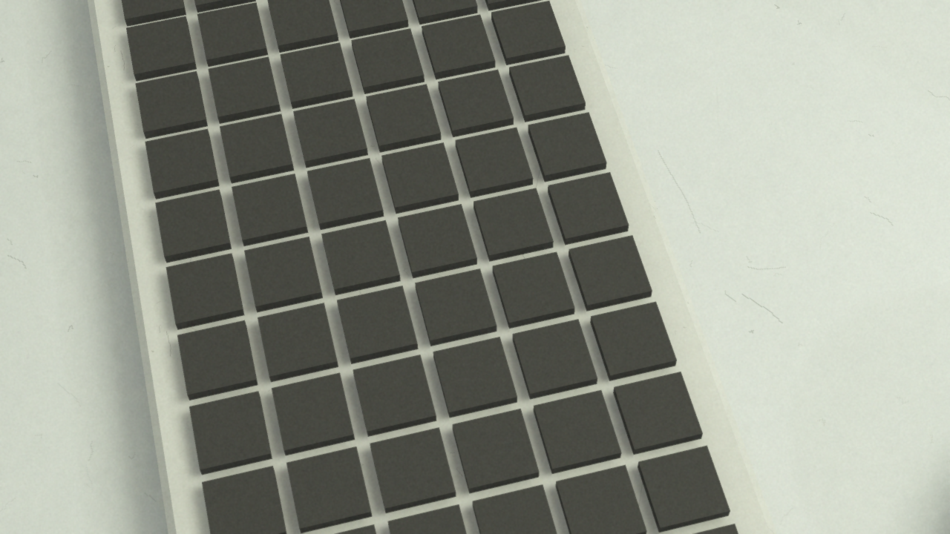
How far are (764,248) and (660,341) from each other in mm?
50

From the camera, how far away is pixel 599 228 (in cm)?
36.6

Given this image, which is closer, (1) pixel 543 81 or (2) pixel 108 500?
(2) pixel 108 500

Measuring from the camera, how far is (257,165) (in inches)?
14.82

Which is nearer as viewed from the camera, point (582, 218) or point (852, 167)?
point (582, 218)

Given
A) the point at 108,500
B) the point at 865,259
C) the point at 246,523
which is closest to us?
the point at 246,523

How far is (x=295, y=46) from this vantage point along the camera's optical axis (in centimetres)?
39.8

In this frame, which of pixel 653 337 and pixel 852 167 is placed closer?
pixel 653 337

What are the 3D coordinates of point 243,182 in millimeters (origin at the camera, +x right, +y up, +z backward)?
(-58, 21, -378)

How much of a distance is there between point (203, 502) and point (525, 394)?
76 millimetres

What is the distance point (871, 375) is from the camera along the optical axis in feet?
1.194

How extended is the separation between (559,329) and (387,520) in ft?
0.197

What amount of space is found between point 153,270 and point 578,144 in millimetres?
109

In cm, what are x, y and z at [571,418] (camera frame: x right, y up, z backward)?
(2.2, -3.4, -34.0)

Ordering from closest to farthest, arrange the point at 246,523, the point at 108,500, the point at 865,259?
the point at 246,523
the point at 108,500
the point at 865,259

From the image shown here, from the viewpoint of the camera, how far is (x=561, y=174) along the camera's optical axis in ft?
1.232

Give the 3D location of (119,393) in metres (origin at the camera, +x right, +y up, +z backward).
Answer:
(-0.086, -0.031, -0.364)

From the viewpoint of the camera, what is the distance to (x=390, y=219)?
0.371 m

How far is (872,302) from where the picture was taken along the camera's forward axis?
0.374m

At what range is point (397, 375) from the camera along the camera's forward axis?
1.136 feet

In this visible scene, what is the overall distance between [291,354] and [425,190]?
5.4 cm

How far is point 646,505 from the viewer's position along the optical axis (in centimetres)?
33.3

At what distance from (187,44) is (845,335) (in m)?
0.185
